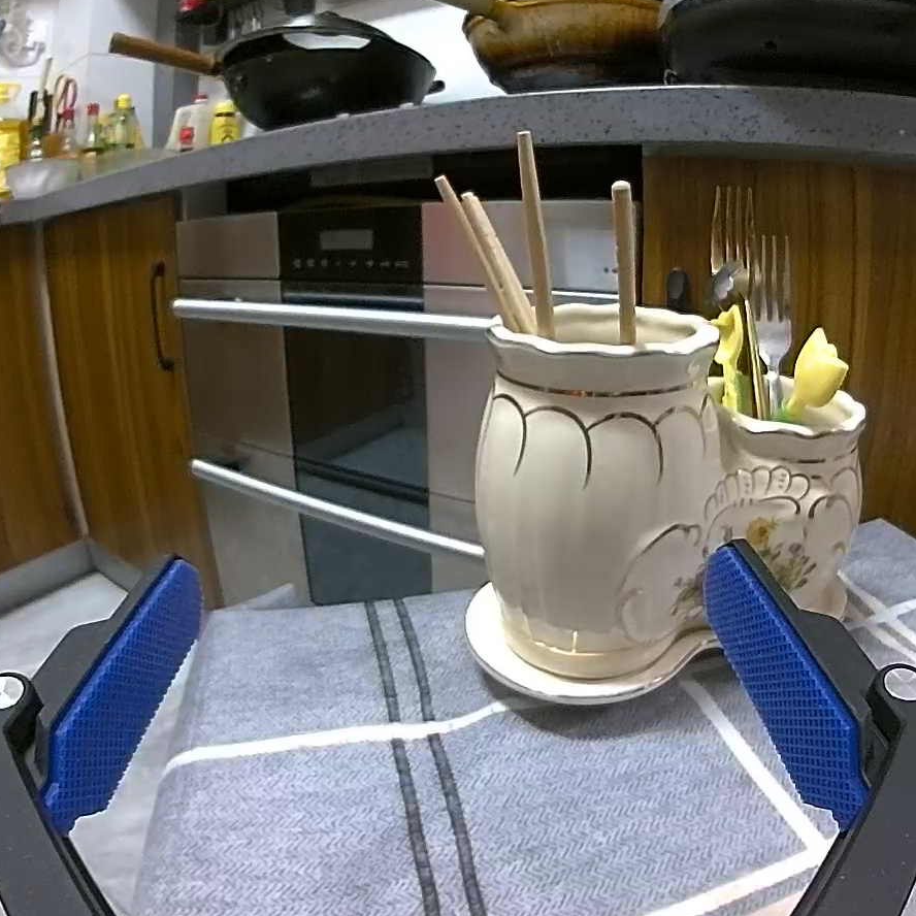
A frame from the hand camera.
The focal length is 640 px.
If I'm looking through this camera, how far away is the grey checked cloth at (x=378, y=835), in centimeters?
17.0
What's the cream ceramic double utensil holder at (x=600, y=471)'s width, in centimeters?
8.4
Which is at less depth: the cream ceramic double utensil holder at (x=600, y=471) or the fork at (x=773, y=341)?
cream ceramic double utensil holder
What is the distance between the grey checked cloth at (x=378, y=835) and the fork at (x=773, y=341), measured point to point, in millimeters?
278
